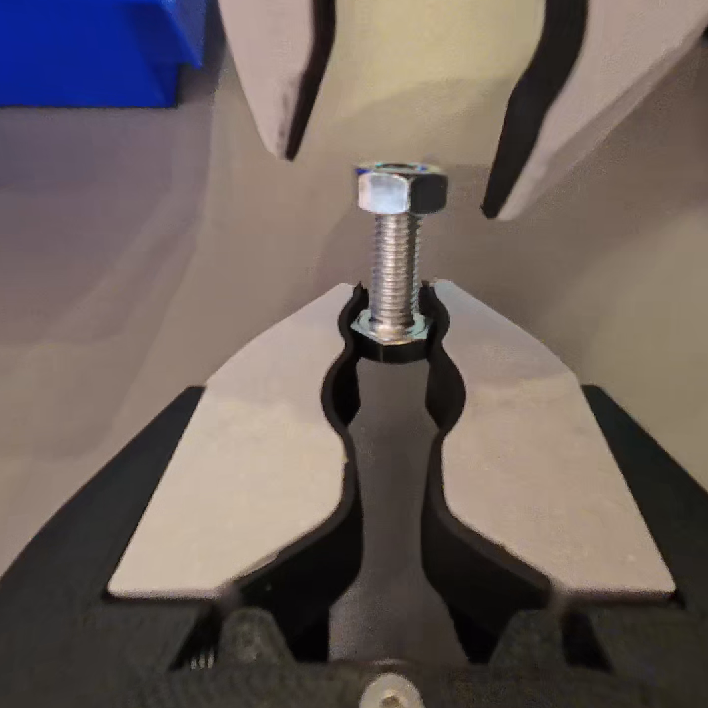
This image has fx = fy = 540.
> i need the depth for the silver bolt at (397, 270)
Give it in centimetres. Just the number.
10.4
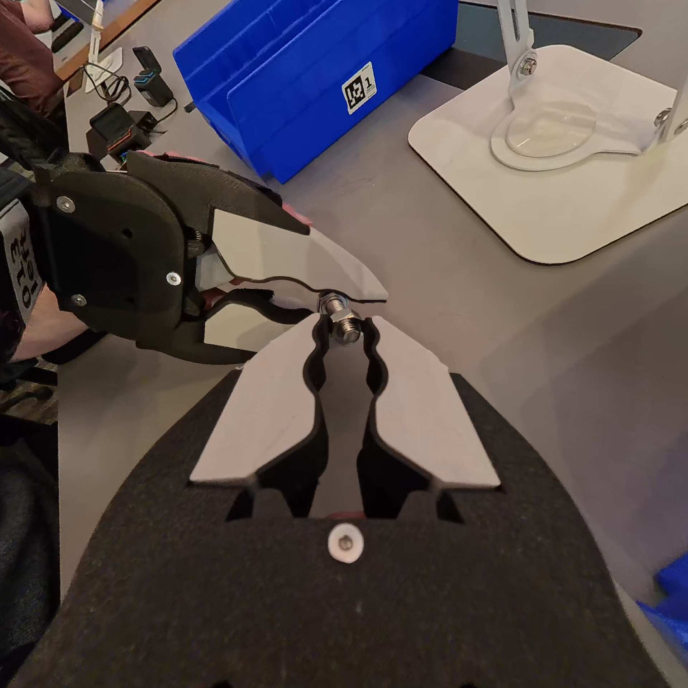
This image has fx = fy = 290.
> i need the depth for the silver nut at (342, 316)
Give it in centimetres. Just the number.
13.5
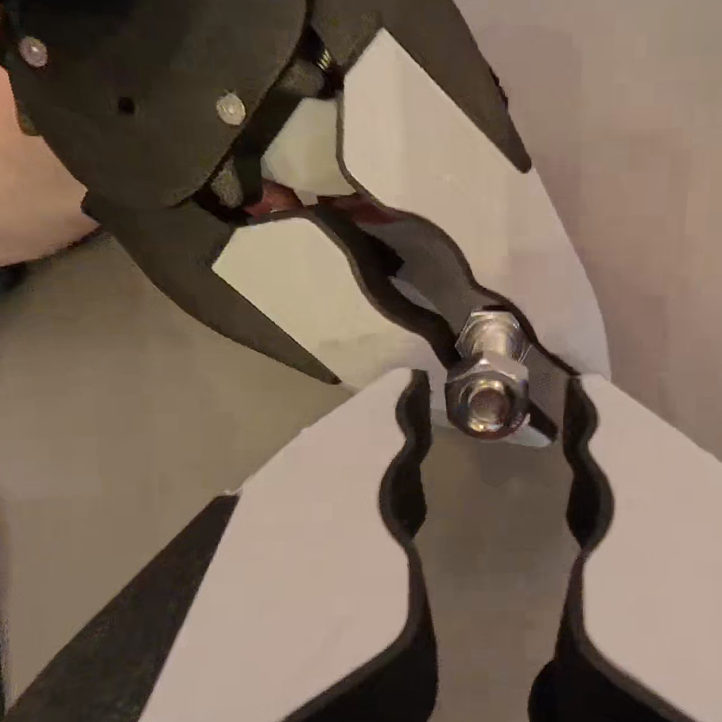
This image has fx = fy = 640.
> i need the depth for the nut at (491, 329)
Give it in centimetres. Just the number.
14.7
